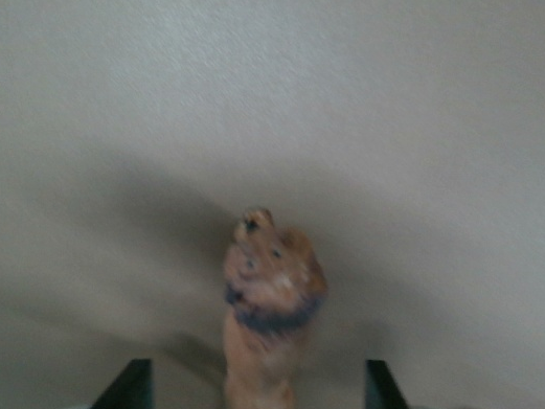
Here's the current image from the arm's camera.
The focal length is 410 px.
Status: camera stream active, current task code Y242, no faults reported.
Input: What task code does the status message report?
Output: Y242
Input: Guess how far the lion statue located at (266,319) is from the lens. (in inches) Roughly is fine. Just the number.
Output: 5
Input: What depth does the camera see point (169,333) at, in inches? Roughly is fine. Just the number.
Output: 8
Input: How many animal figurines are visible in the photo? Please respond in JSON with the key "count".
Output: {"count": 1}
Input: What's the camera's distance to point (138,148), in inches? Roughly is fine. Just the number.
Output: 7
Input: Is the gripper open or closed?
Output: Open
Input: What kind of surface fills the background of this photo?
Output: A plain, pale grey surface
